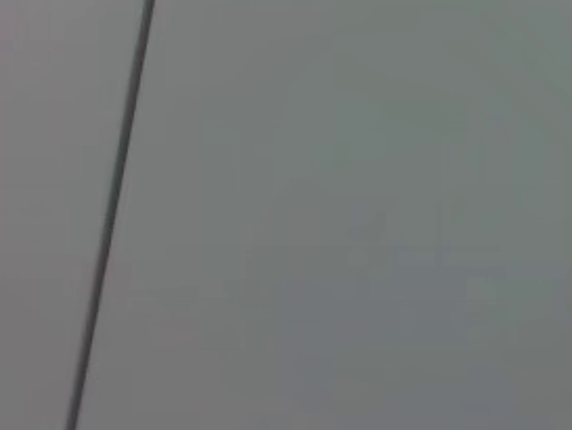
| Euclidean the surface at 271,110–the surface at 371,43 | 1.8 inches. |
| the surface at 271,110 z-depth | 18.7 inches. |
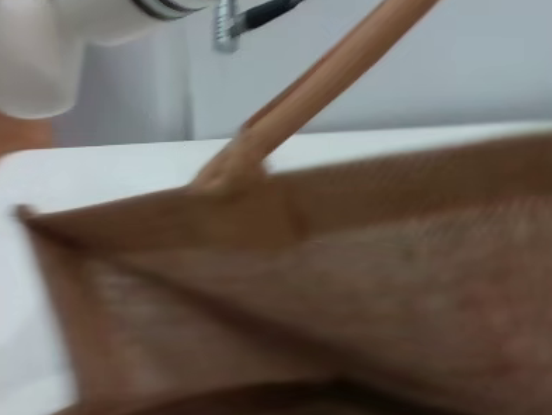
| Euclidean the surface at 92,189–the surface at 528,34 | 17.8 inches. |
| the surface at 92,78 z-depth | 36.0 inches. |
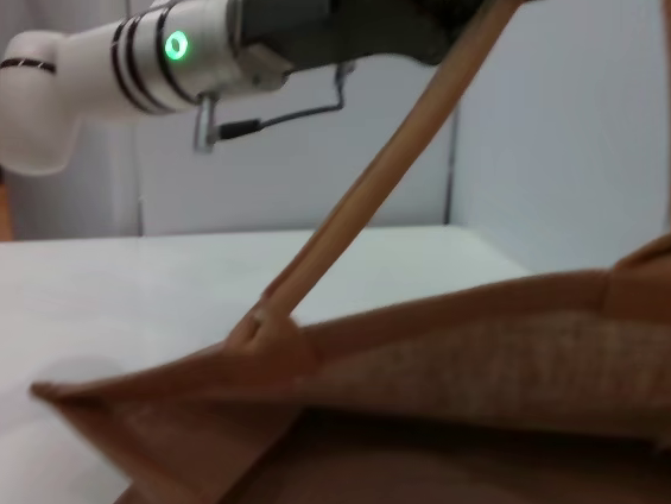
| Euclidean the surface at 327,182–the surface at 242,503 | 22.5 inches. |
| the surface at 454,489 z-depth | 15.6 inches. |
